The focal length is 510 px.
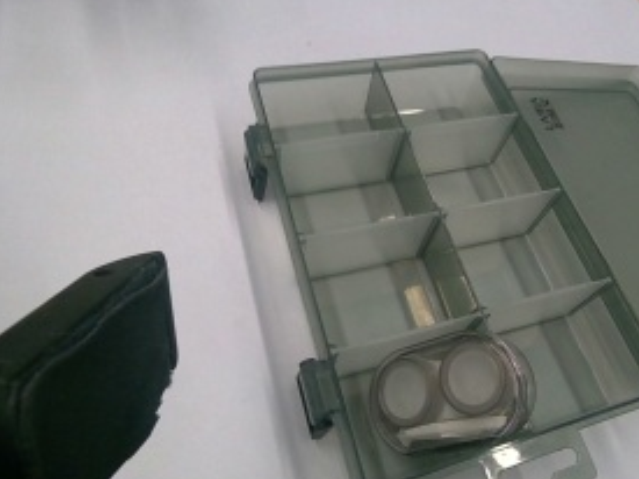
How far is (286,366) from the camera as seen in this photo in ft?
0.73

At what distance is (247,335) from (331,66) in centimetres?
14.0

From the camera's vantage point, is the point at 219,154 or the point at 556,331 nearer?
the point at 556,331

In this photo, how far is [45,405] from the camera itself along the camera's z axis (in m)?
0.06

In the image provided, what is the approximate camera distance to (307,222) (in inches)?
10.19

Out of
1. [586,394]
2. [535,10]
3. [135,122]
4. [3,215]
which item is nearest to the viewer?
[586,394]

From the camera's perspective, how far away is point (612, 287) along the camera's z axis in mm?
206

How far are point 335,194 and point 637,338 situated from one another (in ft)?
0.51

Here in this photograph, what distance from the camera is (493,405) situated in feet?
0.57

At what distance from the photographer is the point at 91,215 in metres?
0.25

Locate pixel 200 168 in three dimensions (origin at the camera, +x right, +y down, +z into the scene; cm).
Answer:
(-6.1, -3.7, 27.1)

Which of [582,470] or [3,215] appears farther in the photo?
[3,215]

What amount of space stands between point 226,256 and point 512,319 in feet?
0.45

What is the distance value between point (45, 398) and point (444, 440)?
0.15 meters

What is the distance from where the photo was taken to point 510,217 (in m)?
0.24

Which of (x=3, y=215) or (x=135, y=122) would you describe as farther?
(x=135, y=122)

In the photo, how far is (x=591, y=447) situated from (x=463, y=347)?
9.0 cm

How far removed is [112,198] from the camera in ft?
0.85

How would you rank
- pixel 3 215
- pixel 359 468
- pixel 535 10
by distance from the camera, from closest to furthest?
1. pixel 359 468
2. pixel 3 215
3. pixel 535 10

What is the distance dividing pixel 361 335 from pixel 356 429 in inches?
1.59

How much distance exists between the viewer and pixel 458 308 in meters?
0.22

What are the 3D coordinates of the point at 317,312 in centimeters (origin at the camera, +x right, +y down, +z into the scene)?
(0.0, 2.7, 19.1)

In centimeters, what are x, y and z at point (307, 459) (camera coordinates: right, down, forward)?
(-0.4, 8.8, 20.5)
